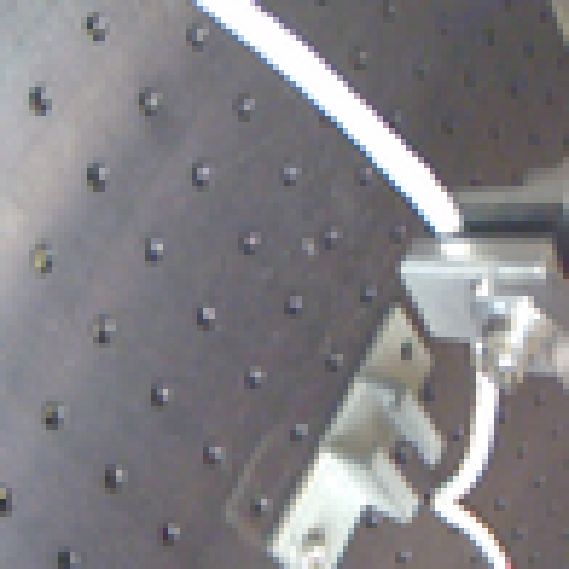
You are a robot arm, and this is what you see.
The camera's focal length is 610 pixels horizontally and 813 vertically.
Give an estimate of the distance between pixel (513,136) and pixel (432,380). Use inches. Approximately 4.2 in.
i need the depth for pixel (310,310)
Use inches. Looks like 8.8 in.
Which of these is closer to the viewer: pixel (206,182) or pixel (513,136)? Pixel (206,182) is closer to the camera.
